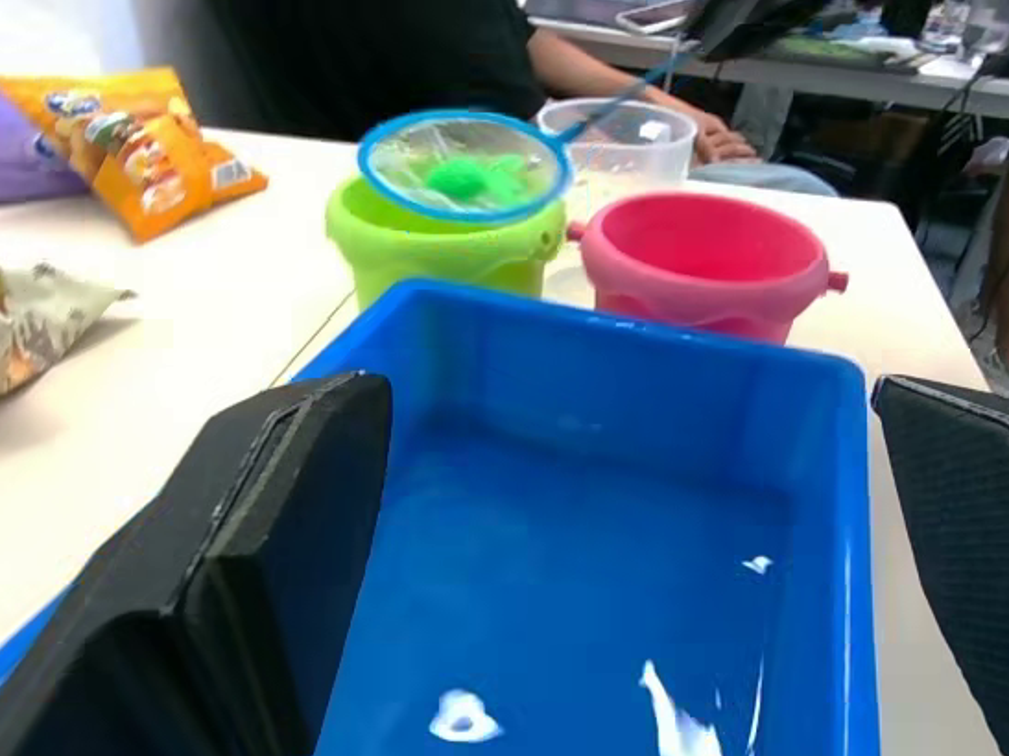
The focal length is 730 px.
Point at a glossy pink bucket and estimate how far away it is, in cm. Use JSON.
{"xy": [711, 262], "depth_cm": 37.7}
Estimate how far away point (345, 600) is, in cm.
7.8
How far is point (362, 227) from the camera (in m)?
0.31
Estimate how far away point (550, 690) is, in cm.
22.1
